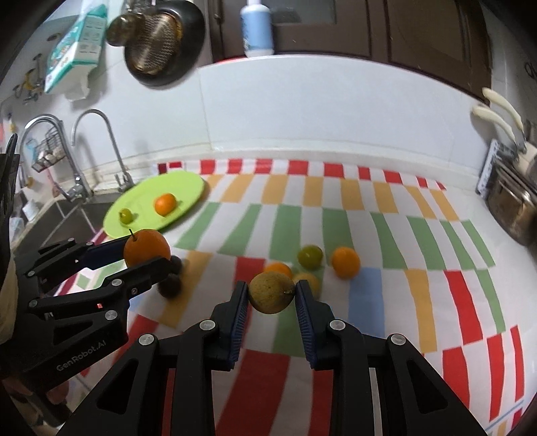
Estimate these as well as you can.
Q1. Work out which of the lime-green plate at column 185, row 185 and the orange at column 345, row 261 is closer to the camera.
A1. orange

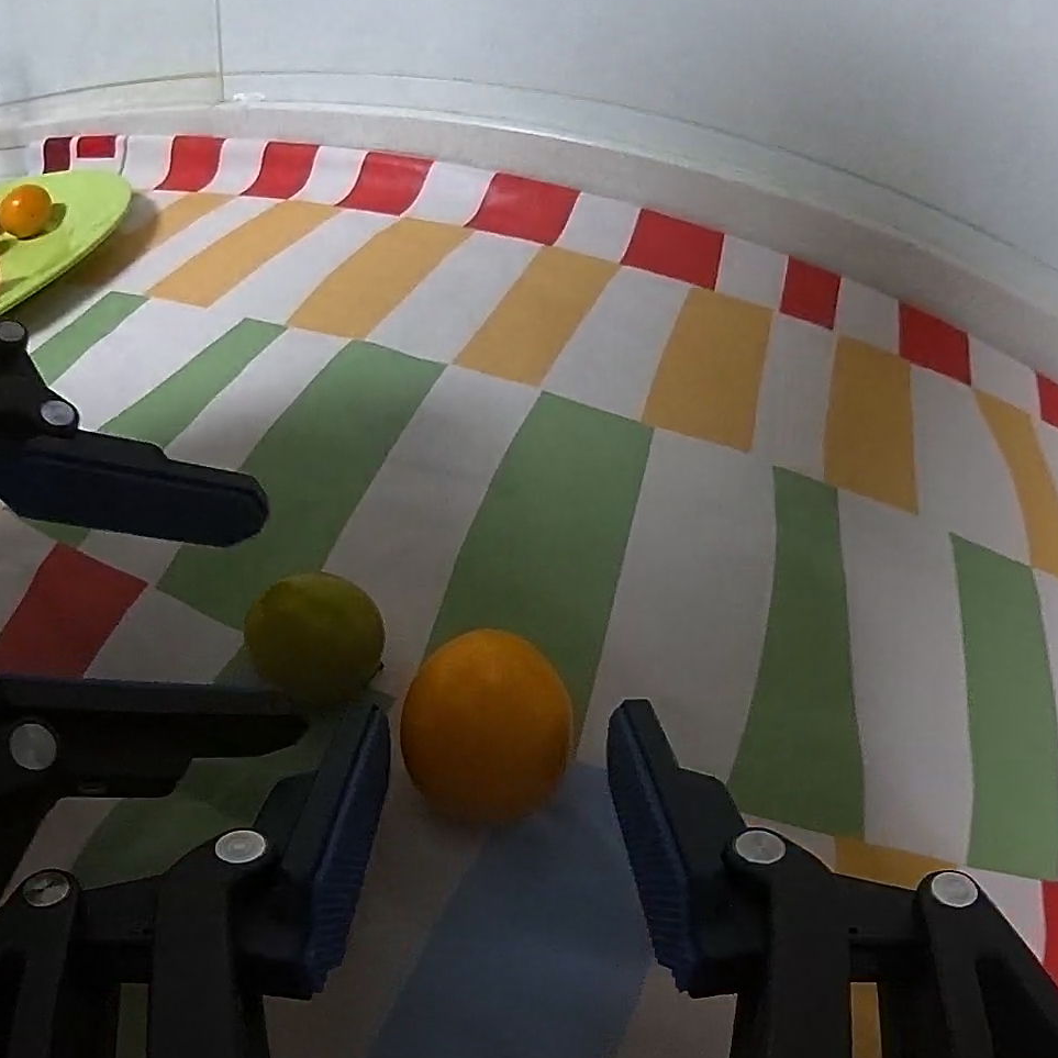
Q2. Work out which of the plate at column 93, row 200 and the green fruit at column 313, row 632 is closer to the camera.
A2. green fruit

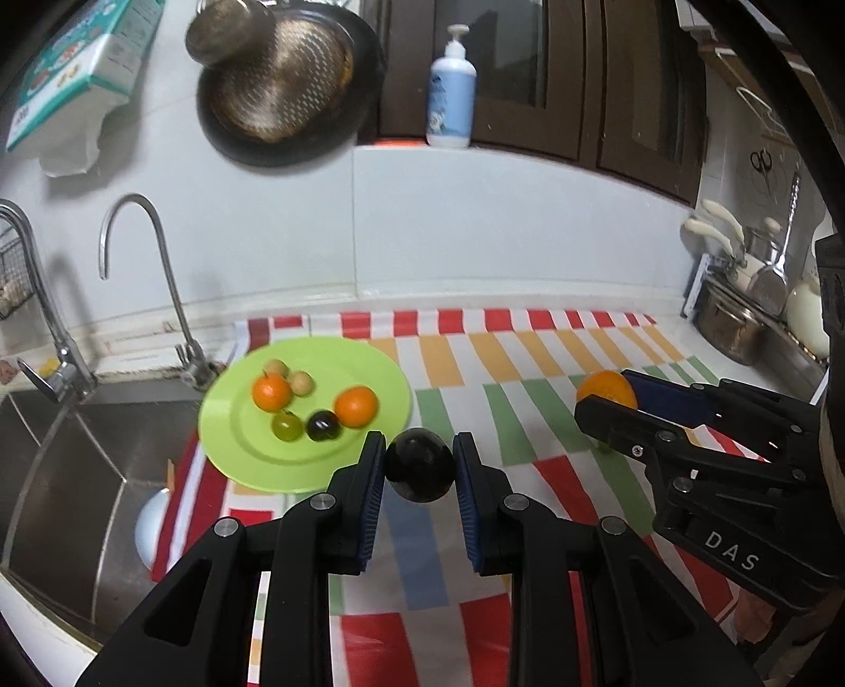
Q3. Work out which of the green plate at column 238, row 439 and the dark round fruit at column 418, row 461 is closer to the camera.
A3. dark round fruit

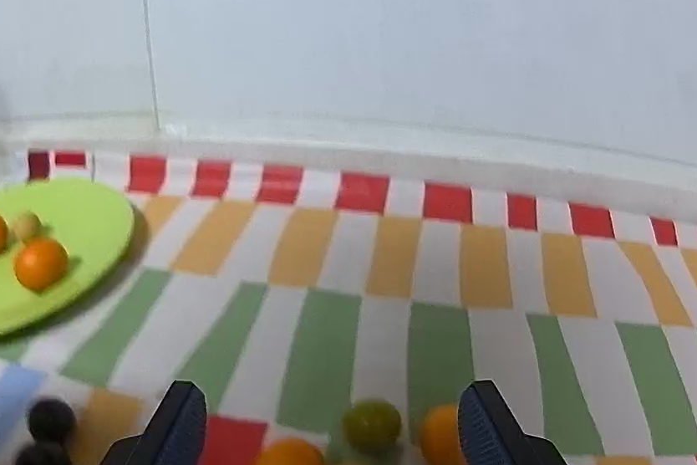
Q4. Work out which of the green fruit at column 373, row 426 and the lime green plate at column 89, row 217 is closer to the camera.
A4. green fruit

